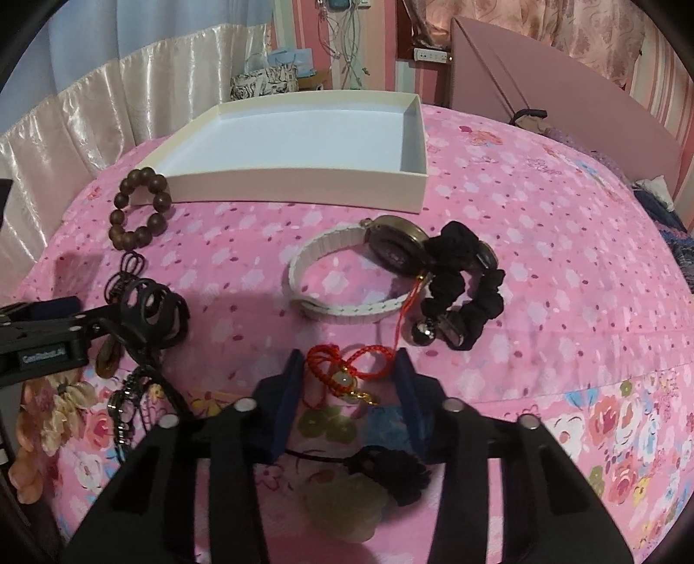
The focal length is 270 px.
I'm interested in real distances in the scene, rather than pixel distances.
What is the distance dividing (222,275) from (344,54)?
4.034 ft

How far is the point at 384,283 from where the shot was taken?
158 millimetres

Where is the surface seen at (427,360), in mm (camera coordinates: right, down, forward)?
(40, 39, 127)

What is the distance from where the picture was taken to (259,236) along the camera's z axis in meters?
0.187

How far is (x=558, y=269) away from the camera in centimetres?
15.5

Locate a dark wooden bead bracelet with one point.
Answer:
(139,208)

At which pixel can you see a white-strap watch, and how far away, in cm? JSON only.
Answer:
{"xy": [347, 277], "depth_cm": 16.1}

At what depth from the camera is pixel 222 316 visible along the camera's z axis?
14.8cm

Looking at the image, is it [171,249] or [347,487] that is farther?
[171,249]

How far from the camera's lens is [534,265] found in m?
0.159

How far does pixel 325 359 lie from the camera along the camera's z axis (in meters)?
0.123

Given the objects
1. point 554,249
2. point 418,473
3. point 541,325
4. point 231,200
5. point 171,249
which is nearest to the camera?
point 418,473

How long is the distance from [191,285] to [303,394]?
0.363 ft

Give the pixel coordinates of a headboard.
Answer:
[564, 90]

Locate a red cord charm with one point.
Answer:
(347, 372)

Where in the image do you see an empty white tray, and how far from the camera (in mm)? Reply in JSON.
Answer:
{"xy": [303, 191], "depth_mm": 195}

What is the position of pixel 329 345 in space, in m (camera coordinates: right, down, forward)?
(-0.009, 0.031, 0.135)

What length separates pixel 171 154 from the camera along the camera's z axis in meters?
0.284

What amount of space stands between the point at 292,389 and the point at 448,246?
0.097 m

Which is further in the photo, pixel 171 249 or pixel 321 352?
pixel 171 249

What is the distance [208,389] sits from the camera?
0.121m

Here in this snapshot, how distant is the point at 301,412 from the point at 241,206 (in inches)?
6.84
